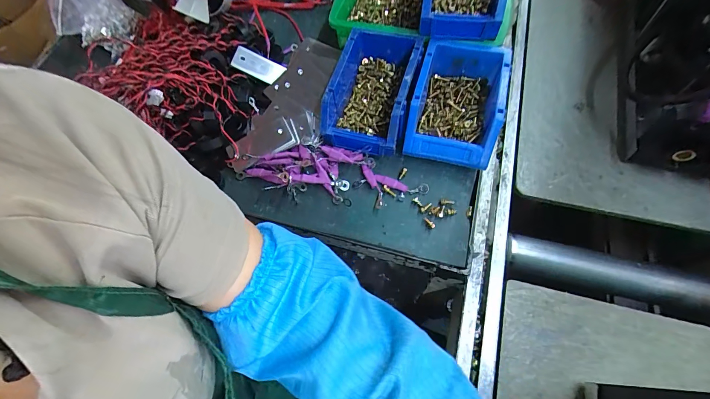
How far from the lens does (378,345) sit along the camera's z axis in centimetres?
27.1

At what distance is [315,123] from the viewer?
45.9 cm

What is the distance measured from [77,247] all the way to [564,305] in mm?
437

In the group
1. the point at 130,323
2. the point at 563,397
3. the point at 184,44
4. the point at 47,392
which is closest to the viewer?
the point at 47,392

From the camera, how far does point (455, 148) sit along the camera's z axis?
409mm

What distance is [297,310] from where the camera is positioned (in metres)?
0.25

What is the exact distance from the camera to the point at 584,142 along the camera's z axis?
0.46 metres

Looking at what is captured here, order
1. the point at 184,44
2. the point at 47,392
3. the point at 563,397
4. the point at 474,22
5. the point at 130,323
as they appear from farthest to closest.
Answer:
the point at 184,44 → the point at 474,22 → the point at 563,397 → the point at 130,323 → the point at 47,392

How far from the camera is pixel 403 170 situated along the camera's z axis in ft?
1.41

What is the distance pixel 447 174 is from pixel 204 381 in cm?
33.9

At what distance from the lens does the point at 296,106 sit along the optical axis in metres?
0.47

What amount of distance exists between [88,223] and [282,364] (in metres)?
0.19

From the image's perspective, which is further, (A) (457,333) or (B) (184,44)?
(B) (184,44)

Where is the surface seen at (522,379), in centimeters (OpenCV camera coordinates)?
(17.5, 18.7, 34.2)

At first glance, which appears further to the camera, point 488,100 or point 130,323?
point 488,100

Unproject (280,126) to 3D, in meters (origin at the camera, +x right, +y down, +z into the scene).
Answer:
(-0.100, -0.098, 0.443)

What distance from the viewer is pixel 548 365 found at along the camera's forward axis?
346 millimetres

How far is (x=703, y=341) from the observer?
0.34m

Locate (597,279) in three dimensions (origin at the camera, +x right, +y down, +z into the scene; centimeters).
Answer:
(29.6, 9.8, 40.2)

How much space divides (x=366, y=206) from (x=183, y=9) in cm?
42.0

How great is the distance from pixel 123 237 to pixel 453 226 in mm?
335

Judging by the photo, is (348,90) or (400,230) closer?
(400,230)

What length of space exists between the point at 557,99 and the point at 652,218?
212mm
